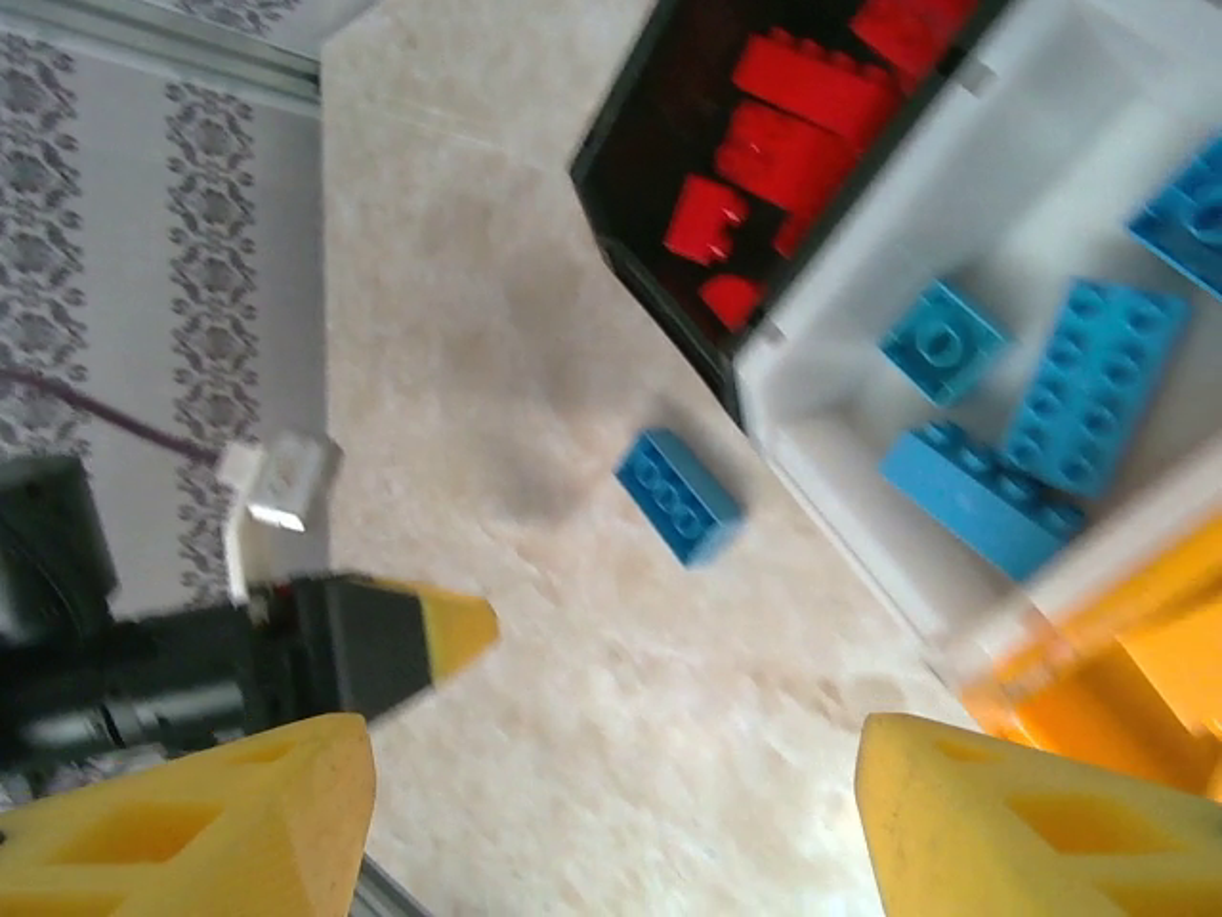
> If the blue lego at (x=999, y=511) slid sideways at a constant speed, which way, left or right, would get it out of the photo sooner?
a. left
b. right
b
> If a laser pointer held at the light blue brick at (x=1114, y=339) put its dot on the red lego at (x=711, y=209), in which direction across the image was it shining, left or right?
a. left
b. right
a
> Going to the light blue brick at (x=1114, y=339) after the red lego at (x=711, y=209), would the gripper head right or left?
a. left
b. right
b
